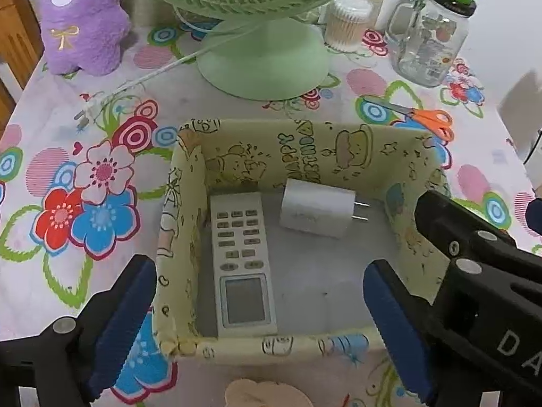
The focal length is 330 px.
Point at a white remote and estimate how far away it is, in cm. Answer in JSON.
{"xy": [240, 248], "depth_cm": 25.1}
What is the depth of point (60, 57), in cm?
35.7
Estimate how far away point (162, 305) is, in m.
0.160
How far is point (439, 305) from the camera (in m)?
0.067
